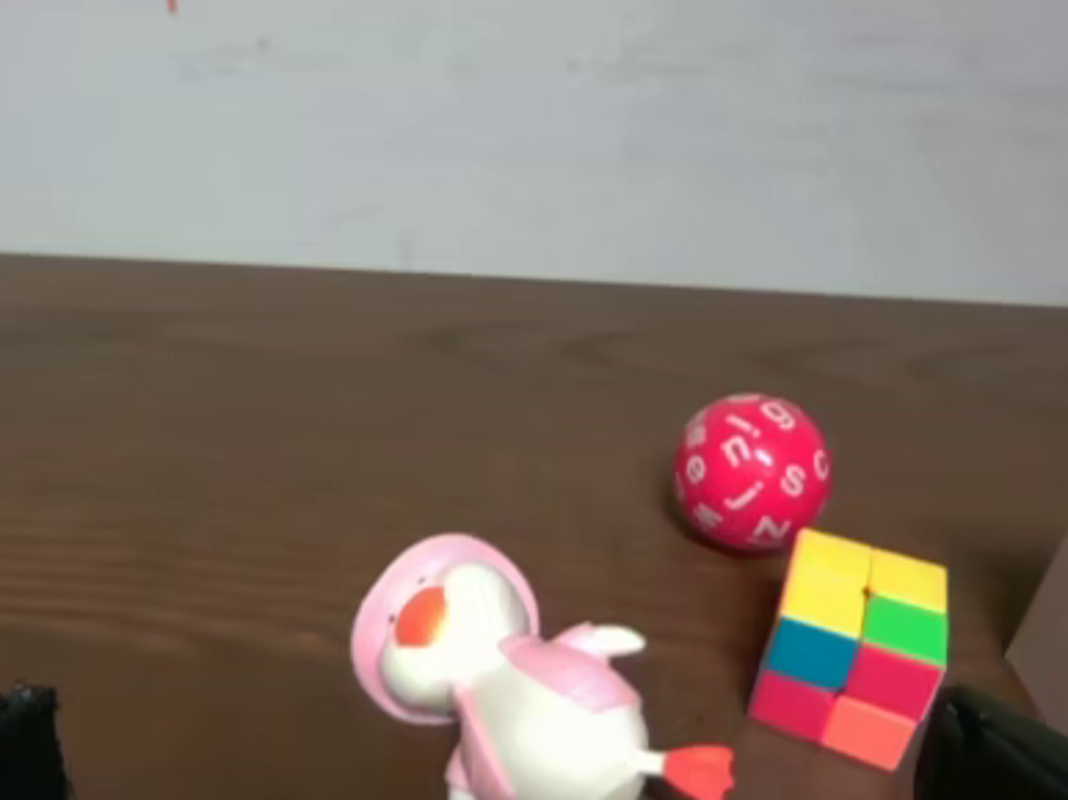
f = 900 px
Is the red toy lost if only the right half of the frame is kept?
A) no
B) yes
A) no

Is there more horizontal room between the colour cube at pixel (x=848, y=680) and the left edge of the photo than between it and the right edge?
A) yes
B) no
A) yes

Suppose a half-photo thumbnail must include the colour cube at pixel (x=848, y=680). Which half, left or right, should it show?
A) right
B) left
A) right

